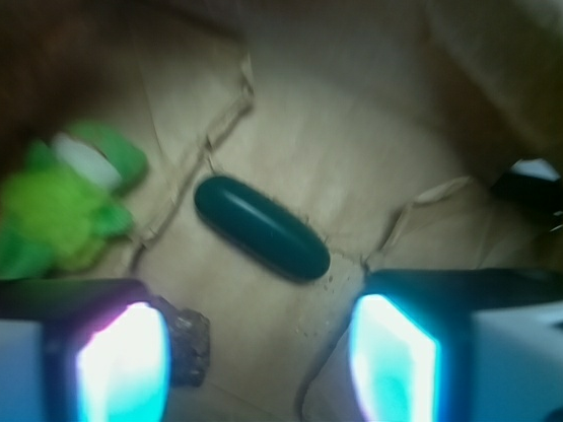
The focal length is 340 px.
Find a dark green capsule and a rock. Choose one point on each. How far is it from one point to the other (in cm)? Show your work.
Dark green capsule: at (262, 225), depth ~ 14.9 cm
Rock: at (191, 344), depth ~ 14.5 cm
Offset across the image ~ 6.0 cm
Depth offset = 14.9 - 14.5 = 0.4 cm
Straight-line distance = sqrt(offset across the image**2 + depth offset**2) = sqrt(6.0**2 + 0.4**2) = 6.0 cm
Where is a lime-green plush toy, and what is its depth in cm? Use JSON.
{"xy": [59, 201], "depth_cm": 12.6}
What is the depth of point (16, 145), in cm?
16.1
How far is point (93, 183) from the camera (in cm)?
13.2
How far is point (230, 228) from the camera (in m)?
0.152
